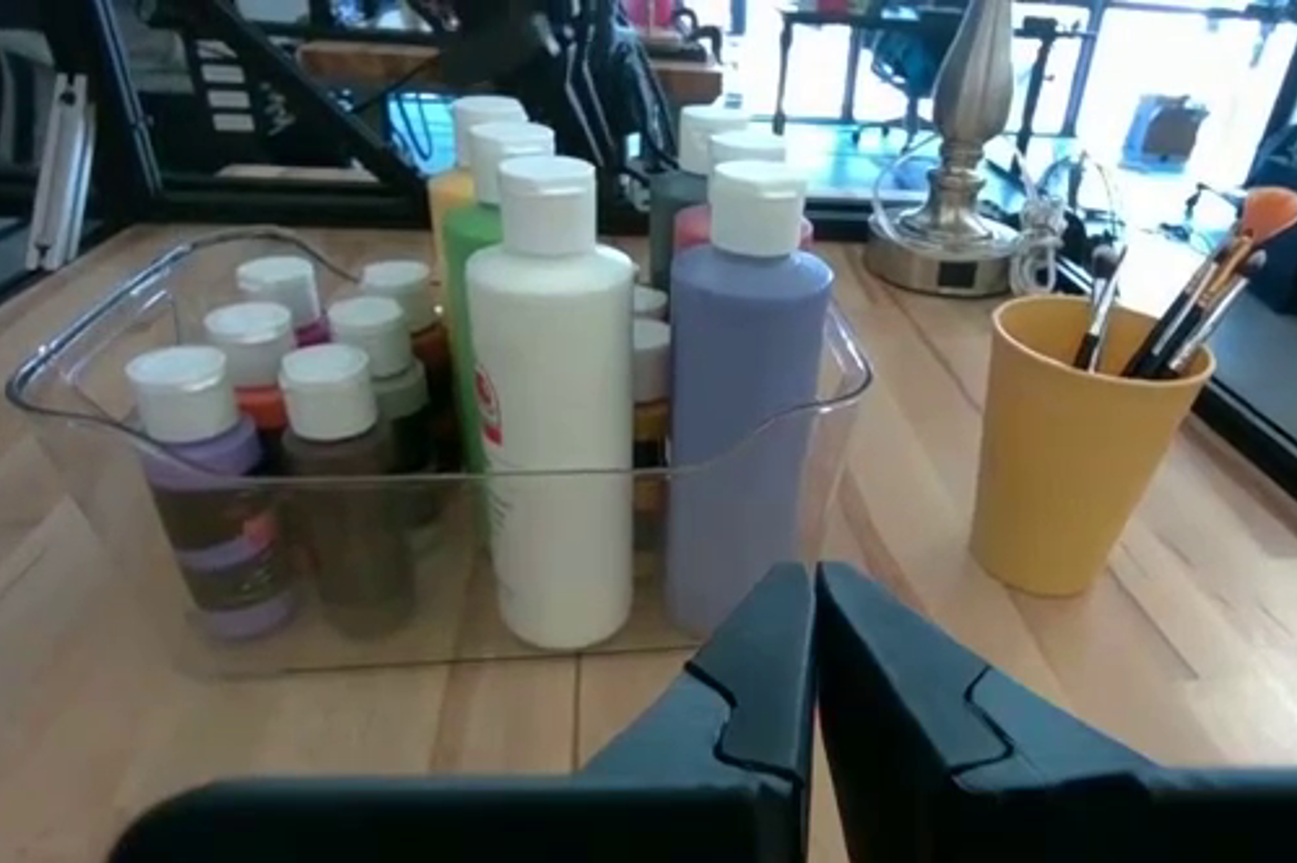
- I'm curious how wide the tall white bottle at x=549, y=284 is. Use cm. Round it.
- 5 centimeters.
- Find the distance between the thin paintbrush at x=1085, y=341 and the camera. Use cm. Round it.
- 34 centimeters.
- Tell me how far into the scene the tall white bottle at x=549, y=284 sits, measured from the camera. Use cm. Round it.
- 23 centimeters.
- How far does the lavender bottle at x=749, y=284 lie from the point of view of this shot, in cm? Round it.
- 24 centimeters.
